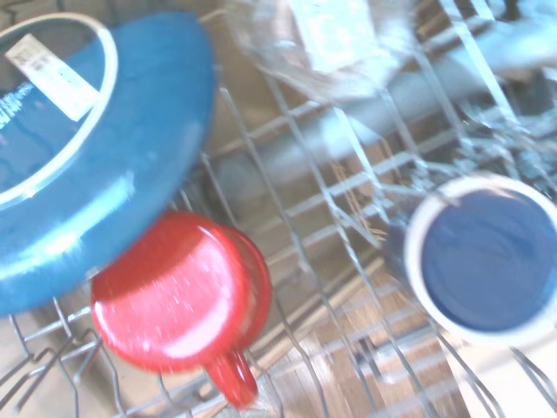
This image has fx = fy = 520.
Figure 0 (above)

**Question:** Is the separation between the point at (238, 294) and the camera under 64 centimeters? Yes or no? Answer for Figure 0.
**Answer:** yes

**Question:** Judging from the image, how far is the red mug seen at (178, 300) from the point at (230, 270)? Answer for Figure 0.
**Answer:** 3.0 centimeters

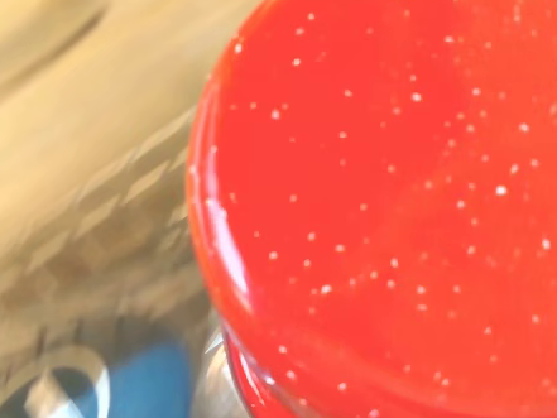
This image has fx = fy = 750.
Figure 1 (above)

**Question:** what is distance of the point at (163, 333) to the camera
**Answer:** 44.1 centimeters

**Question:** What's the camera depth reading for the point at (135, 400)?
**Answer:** 42.4 centimeters

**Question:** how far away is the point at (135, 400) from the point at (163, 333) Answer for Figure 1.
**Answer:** 3.9 centimeters

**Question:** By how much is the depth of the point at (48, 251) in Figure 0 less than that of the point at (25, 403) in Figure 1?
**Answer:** 23.1 centimeters

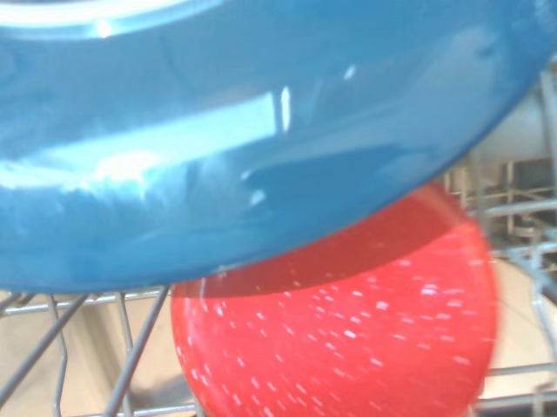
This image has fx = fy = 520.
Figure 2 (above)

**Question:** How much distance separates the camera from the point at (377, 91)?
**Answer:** 9.7 centimeters

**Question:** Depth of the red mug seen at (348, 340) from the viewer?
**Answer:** 12.7 centimeters

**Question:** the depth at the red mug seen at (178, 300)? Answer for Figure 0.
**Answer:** 26.4 centimeters

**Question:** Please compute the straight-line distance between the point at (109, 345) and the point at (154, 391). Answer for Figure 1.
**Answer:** 4.3 centimeters

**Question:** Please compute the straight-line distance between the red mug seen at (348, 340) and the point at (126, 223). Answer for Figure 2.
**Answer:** 6.3 centimeters

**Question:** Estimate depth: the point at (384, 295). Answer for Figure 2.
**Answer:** 12.8 centimeters

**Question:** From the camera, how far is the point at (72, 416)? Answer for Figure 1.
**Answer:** 43.8 centimeters

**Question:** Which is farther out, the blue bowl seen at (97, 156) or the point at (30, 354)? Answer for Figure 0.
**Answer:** the point at (30, 354)

